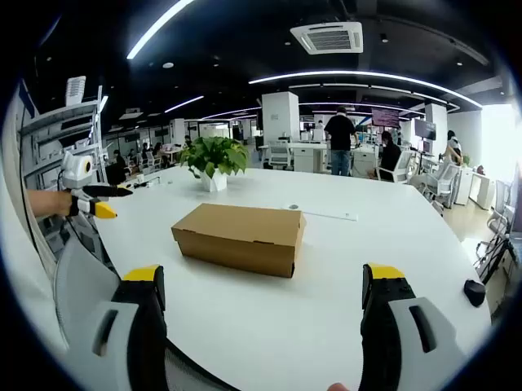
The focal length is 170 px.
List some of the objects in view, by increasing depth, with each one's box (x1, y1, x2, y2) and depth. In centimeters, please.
brown cardboard box: [171, 204, 306, 278], 31.8 cm
green potted plant: [180, 137, 249, 191], 80.4 cm
white office chair: [376, 151, 414, 183], 187.9 cm
white desk: [351, 144, 379, 178], 256.0 cm
white desk: [259, 143, 328, 173], 317.6 cm
white office chair: [268, 141, 291, 169], 345.1 cm
white office chair: [146, 152, 161, 169], 498.8 cm

